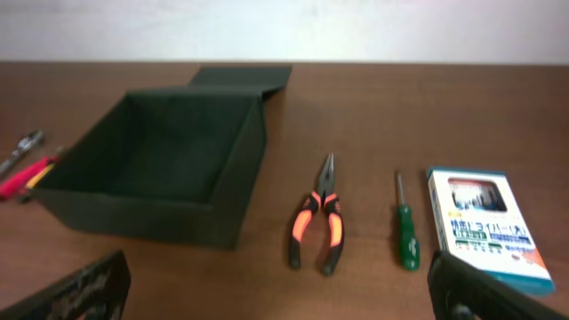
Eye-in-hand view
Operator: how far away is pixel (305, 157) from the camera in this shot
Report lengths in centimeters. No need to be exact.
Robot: 40
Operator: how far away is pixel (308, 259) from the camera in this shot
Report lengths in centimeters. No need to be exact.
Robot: 29
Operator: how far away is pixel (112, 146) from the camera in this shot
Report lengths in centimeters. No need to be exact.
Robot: 38
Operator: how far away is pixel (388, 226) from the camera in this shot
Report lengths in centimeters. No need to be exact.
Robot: 31
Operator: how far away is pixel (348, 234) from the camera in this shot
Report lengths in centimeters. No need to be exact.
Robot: 31
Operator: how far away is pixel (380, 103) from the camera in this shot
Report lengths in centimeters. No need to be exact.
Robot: 48
